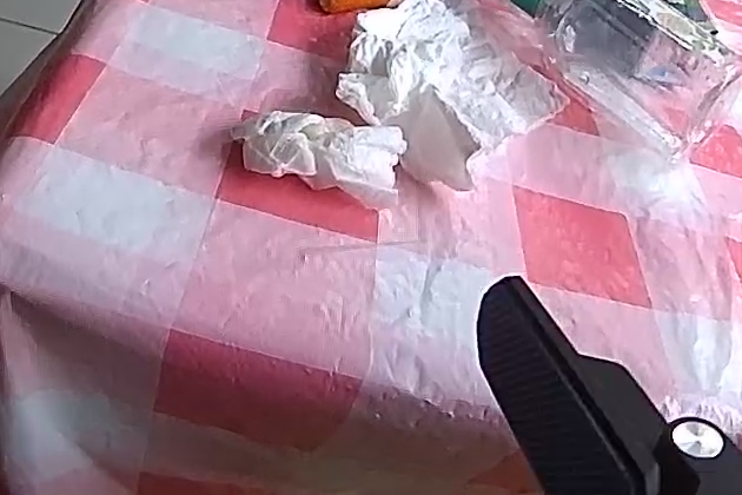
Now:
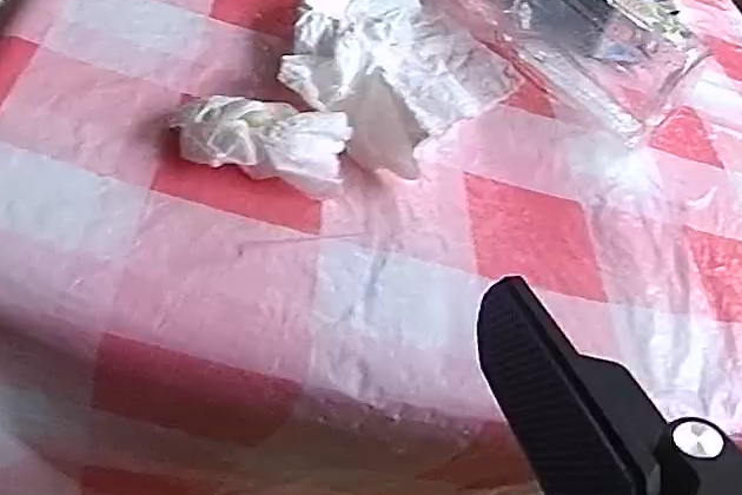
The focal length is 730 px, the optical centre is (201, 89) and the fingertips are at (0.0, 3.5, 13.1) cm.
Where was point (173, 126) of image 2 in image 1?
[236, 139]
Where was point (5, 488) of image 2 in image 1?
out of view
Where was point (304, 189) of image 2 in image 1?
[362, 199]
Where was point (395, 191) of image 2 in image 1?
[447, 203]
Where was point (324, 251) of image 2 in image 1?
[381, 257]
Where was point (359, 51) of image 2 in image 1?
[412, 70]
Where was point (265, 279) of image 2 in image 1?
[326, 284]
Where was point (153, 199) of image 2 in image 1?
[218, 208]
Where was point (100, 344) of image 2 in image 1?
[168, 342]
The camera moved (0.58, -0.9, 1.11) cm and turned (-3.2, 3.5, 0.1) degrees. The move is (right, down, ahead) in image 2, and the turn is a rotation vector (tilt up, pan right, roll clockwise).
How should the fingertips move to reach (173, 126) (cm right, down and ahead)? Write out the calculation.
Match in image 1: (236, 139)
Lens distortion: small
Corrected for the turn = (236, 139) rotated by (3.2, -3.5, -0.1) degrees = (191, 98)
Shift in y = 98 - 126 = -28 px
Pixels from centre = 98 - 89 = 9 px
Depth = (focal length · move down - pixels from centre · move ahead) / shift = (730 · (-0.9) - 9 · 1.11) / (-28) = (-657 - 9.99) / (-28) = -666.99 / (-28) = 23.8 cm
Right of the camera = (x - centre x) · depth / focal length = (173 - 201) · 23.8 / 730 = -0.9 cm
Down from the camera = (y - centre y) · depth / focal length = (126 - 89) · 23.8 / 730 = 1.2 cm
Offset = (right, down, depth) - fingertips = (-0.9, 1.2, 23.8) - (0.0, 3.5, 13.1) = (-0.9, -2.3, 10.7) cm
Between the fingers? no
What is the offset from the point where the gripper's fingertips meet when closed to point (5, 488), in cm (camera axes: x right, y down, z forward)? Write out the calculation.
Match in image 1: out of view, so can't triangulate
Depth ≈ 25.6 cm
Right of the camera ≈ -8.0 cm
Down from the camera ≈ 16.2 cm
Offset = (right, down, depth) - fingertips = (-8.0, 16.2, 25.6) - (0.0, 3.5, 13.1) = (-8.0, 12.7, 12.5) cm
Between the fingers? no
